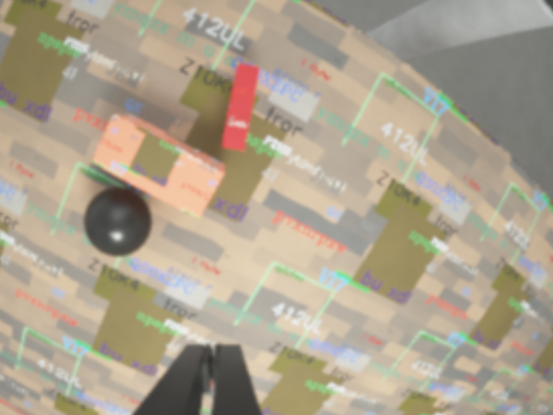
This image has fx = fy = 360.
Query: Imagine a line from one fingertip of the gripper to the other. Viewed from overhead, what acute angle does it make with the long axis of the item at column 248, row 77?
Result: ~78 degrees.
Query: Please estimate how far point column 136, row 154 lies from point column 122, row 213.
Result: ~4.4 cm.
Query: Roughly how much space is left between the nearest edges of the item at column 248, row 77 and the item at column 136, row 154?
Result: ~1.4 cm.
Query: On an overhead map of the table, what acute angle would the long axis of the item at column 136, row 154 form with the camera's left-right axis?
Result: ~31 degrees.
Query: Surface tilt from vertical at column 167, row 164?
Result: ~90 degrees.
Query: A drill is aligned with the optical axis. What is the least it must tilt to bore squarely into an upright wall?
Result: ~74 degrees.
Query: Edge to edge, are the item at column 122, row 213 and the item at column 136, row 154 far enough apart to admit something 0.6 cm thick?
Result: Yes.
